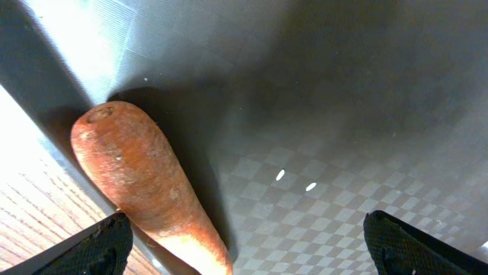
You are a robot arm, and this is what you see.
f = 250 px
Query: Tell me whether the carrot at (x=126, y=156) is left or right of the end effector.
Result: left
